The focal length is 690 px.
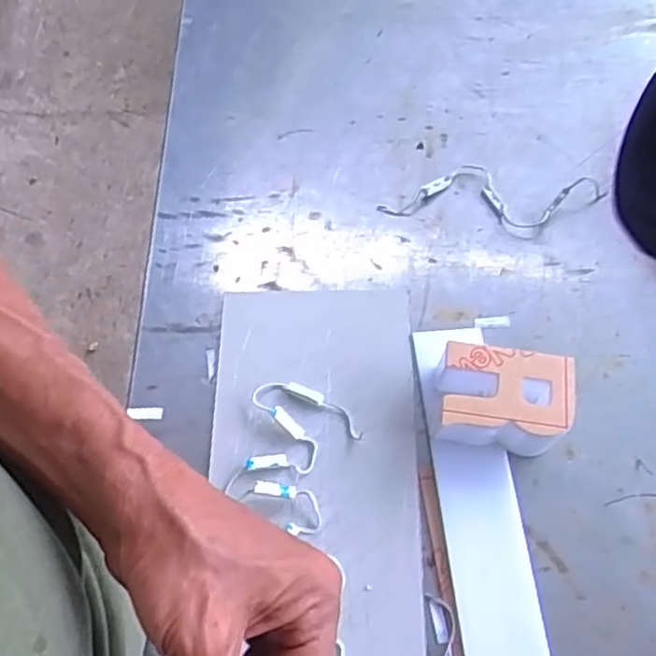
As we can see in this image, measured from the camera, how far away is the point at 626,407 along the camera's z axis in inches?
18.86

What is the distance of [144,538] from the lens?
0.27 meters

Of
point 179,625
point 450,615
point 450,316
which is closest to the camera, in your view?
point 179,625

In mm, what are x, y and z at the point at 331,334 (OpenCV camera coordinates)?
(2, 4, 503)

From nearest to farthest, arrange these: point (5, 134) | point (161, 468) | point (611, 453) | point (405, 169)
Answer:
point (161, 468)
point (611, 453)
point (405, 169)
point (5, 134)

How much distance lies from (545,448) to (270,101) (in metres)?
0.37

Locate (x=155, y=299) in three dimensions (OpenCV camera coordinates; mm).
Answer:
(-131, -22, 525)

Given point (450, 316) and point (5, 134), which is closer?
point (450, 316)

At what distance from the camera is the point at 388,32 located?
0.64 meters

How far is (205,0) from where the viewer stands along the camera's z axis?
661 millimetres

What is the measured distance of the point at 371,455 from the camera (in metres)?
0.46

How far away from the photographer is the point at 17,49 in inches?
66.34

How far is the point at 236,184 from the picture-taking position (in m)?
0.56

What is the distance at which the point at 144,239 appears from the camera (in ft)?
4.67

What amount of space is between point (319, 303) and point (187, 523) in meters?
0.27

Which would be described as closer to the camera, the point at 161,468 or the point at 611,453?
the point at 161,468

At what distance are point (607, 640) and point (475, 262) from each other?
0.27 meters

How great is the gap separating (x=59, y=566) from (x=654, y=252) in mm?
461

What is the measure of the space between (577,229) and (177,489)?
0.39m

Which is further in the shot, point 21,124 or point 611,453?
point 21,124

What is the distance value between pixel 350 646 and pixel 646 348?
28.9 cm

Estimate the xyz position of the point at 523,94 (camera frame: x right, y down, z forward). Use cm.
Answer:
(17.2, -20.5, 61.0)

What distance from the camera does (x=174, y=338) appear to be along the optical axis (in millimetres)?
513
